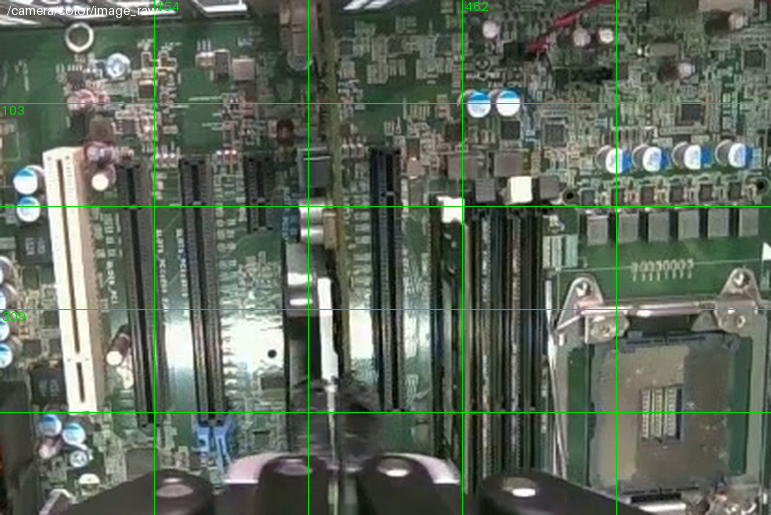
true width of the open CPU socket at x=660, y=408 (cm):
5.5
